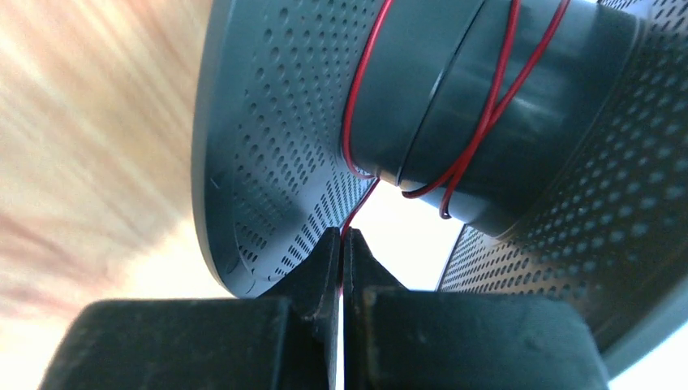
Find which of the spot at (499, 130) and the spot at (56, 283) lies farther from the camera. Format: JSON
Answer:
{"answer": "spot at (56, 283)"}
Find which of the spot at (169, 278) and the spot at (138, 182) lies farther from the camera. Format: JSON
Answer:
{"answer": "spot at (169, 278)"}
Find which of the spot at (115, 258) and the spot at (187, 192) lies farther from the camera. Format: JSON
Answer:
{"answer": "spot at (187, 192)"}
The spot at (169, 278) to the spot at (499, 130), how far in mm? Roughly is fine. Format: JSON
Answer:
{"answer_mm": 173}
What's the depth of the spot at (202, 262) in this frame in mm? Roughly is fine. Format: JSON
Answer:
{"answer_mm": 200}
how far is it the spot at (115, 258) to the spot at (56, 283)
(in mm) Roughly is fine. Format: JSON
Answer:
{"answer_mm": 23}
